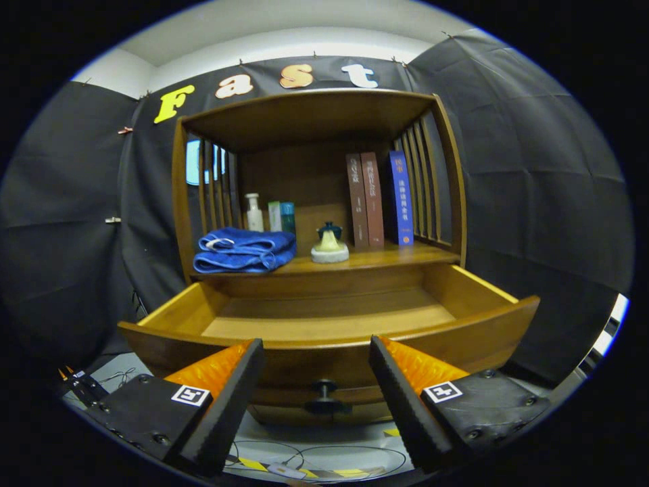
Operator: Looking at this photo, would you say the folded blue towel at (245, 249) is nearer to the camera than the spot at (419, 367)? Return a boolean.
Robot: False
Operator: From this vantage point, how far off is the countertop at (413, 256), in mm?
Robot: Roughly 403 mm.
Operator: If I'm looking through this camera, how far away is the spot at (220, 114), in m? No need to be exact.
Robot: Roughly 0.34 m from the viewpoint.
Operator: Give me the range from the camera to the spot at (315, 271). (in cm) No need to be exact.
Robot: Roughly 37 cm.
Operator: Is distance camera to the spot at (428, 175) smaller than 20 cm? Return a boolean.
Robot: False
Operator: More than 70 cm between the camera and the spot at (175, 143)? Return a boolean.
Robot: False
